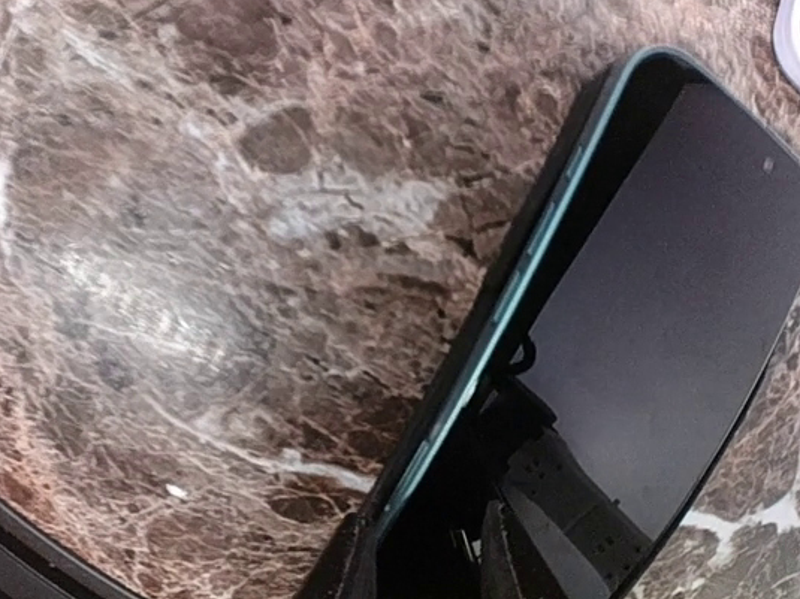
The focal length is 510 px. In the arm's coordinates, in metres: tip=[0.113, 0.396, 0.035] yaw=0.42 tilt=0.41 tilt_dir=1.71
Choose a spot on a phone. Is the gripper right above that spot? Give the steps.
Phone: at (592, 389)
Going straight down, the gripper lands at: (425, 521)
Offset right in the picture ~ 0.034 m
Offset up in the picture ~ 0.029 m
Picture right, in the arm's axes = (cos(yaw), sin(yaw)) = (cos(0.42), sin(0.42)) = (0.913, 0.408)
Picture up, in the arm's axes = (-sin(yaw), cos(yaw)) = (-0.408, 0.913)
Move = offset right * picture right + offset up * picture up = 0.034 * (0.913, 0.408) + 0.029 * (-0.408, 0.913) = (0.019, 0.040) m
New position = tip + move = (0.113, 0.396) + (0.019, 0.040) = (0.132, 0.436) m
Distance to move = sqrt(0.019**2 + 0.040**2) = 0.044 m
Lined up (within 0.02 m)? 0.044 >= 0.02, so no
